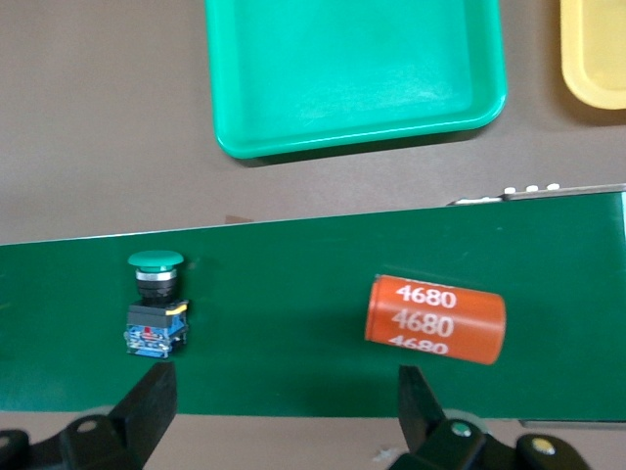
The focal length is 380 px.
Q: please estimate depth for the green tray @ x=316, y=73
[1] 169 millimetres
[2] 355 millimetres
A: [2]
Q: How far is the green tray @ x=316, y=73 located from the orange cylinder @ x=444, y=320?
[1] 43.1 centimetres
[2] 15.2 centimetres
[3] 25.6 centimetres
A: [3]
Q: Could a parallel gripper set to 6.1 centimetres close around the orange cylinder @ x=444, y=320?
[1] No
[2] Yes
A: [2]
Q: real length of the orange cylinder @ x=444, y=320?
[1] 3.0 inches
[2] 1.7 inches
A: [1]
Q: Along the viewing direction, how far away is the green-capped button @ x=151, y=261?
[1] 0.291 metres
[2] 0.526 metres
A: [1]
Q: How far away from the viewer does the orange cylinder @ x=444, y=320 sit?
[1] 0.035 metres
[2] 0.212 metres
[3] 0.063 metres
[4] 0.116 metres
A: [2]
